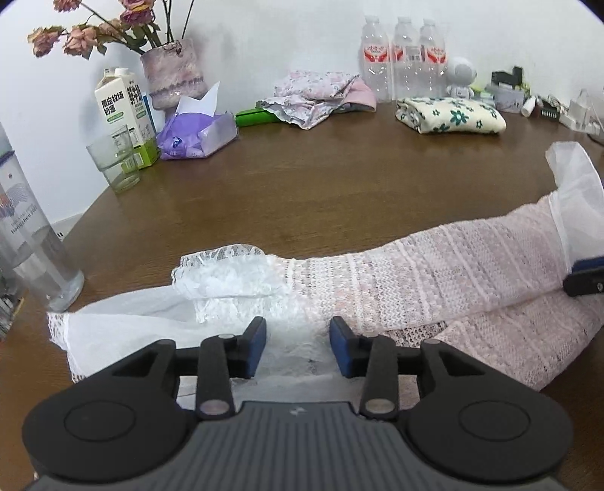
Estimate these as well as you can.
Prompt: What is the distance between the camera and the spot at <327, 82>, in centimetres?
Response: 49.5

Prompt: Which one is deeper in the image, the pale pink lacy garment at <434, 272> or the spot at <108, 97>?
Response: spot at <108, 97>

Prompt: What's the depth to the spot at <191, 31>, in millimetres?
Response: 480

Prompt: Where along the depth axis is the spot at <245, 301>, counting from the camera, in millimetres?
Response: 155

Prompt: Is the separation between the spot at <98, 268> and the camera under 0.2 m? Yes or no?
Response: No

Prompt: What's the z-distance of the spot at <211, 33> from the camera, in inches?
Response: 19.3

